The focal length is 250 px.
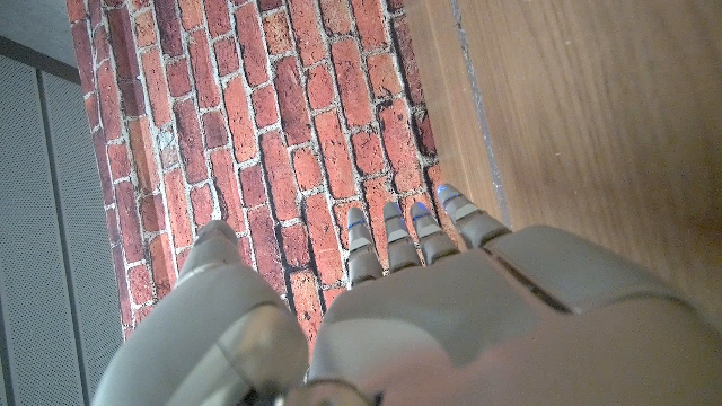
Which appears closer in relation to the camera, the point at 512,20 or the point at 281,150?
the point at 512,20

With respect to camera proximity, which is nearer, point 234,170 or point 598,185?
point 598,185

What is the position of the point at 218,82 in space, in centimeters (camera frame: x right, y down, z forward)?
(-32.6, -27.7, 59.7)

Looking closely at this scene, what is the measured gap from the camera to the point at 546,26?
5.18 inches

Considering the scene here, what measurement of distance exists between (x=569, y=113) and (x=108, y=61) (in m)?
0.951

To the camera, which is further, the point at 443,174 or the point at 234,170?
the point at 234,170

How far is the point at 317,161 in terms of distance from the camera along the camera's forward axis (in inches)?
21.52

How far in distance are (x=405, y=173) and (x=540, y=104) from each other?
367mm

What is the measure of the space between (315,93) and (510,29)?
45.0cm

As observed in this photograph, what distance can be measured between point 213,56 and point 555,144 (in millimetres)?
711

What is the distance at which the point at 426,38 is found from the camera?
1.279 ft

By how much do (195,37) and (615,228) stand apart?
0.812 meters

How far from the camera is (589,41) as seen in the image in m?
0.108

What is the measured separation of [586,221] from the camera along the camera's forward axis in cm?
13.4

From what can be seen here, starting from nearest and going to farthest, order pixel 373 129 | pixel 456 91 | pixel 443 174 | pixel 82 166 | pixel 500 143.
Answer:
pixel 500 143, pixel 456 91, pixel 443 174, pixel 373 129, pixel 82 166

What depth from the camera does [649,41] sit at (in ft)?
0.281

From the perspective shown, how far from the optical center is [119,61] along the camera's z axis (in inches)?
25.37

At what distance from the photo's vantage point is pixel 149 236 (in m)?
0.618

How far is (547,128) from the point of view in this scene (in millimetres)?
149

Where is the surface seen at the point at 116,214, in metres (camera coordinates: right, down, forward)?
(-0.600, 0.013, 0.630)

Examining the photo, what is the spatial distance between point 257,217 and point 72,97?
1.399 metres

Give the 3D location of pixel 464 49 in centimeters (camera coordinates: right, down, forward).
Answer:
(10.7, -14.6, 24.8)

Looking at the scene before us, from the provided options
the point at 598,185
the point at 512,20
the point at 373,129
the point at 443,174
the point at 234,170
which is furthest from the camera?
the point at 234,170
